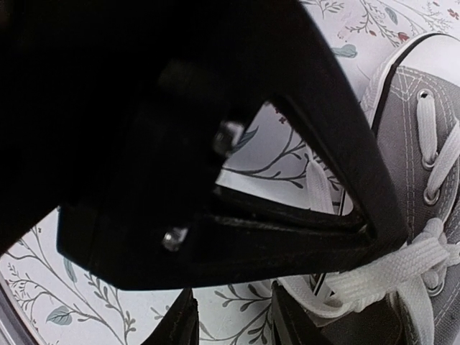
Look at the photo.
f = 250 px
**is the shoe left of the jaws
Reply YES or NO.**
NO

**Depth reading at the shoe?**
approximately 5.9 cm

